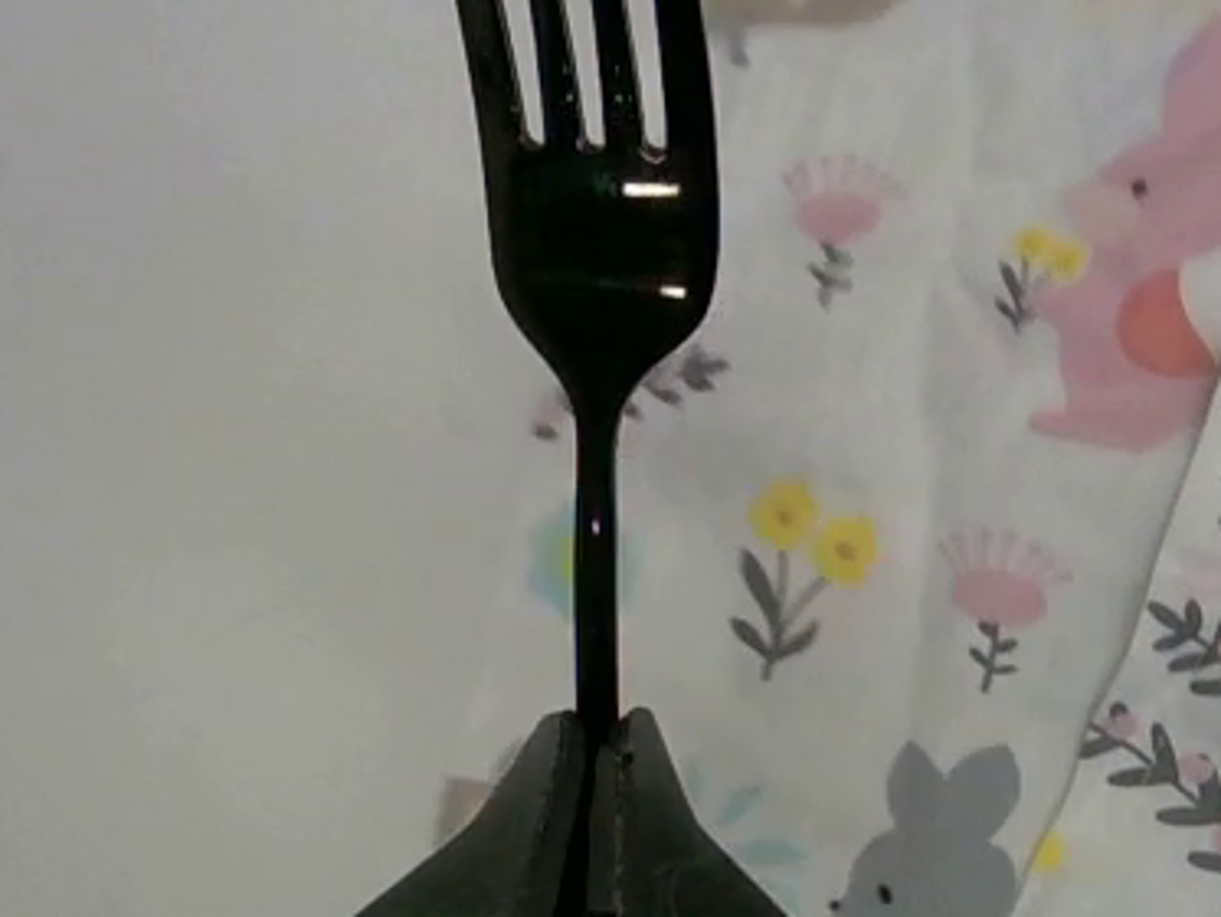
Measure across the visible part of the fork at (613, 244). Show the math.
True span ≈ 2.2 cm
Edges: (497, 263), (716, 229)
Apparent span = √((716 − 497)² + (263 − 229)²) = 222 px
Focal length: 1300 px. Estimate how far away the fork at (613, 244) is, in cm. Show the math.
Depth = focal length × true span / apparent span = 1300 × 2.2 / 222 = 12.9 cm
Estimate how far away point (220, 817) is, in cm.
32.8
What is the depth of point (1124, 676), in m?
0.231
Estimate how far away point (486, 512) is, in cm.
29.1
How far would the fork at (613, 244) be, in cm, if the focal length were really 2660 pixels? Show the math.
Depth = focal length × true span / apparent span = 2660 × 2.2 / 222 = 26.4 cm
